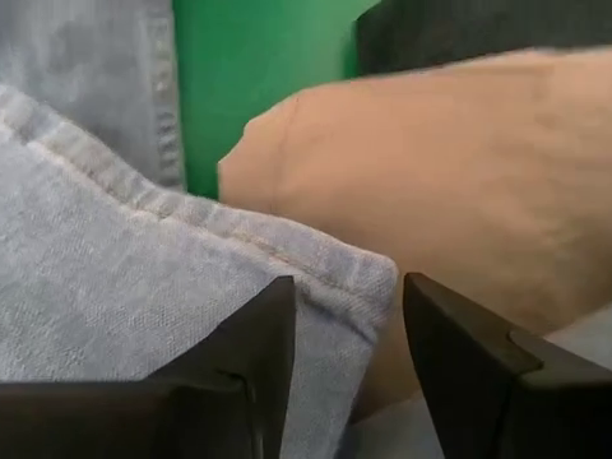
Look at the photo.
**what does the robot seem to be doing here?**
picking up or handling clothes

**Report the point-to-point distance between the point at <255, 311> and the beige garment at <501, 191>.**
Somewhere around 81 mm.

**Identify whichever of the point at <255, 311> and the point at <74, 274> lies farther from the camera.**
The point at <74, 274> is deeper.

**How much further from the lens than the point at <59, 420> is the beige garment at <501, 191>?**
Around 83 mm deeper.

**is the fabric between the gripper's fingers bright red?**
no, it's a light greyish blue

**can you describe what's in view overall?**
a dark two-fingered gripper is at the bottom of the view, with the hemmed corner of a light grey-blue cloth between its fingers. a beige piece of fabric lies to the right, with more greyish fabric at the upper left and something dark at the upper right. a patch of green shows through at the top.

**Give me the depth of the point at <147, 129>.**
About 180 mm.

